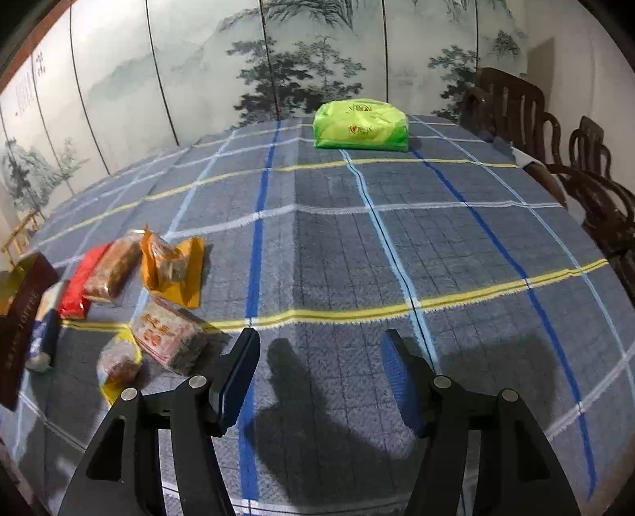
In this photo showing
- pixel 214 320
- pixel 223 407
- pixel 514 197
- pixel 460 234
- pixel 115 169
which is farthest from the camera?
pixel 115 169

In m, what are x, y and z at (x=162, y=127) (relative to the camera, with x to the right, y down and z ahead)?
(-0.722, -0.617, 0.876)

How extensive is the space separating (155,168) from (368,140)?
0.426m

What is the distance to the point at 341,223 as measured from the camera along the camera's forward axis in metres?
0.211

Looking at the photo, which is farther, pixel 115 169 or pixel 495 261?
pixel 115 169

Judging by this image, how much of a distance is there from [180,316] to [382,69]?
1164 millimetres

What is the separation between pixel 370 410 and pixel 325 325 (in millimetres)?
57

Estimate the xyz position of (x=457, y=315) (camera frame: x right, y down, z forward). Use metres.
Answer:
(0.089, 0.036, 0.138)

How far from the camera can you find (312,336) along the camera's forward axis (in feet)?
0.458

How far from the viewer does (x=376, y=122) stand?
0.302 metres

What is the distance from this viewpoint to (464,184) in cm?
25.1

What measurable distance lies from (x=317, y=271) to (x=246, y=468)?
13.5 cm

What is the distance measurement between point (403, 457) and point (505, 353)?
0.089 m

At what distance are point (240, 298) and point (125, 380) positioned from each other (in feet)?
0.336

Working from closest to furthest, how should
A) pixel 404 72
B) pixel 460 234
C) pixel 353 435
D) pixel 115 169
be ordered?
1. pixel 353 435
2. pixel 460 234
3. pixel 404 72
4. pixel 115 169

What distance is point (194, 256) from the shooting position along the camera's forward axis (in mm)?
183

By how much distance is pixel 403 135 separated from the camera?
0.301 m

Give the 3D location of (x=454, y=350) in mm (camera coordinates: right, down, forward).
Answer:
(80, 53, 122)

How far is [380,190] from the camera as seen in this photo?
246 millimetres

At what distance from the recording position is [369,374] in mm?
120

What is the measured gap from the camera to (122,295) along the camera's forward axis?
176mm

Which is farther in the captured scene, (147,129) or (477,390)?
(147,129)
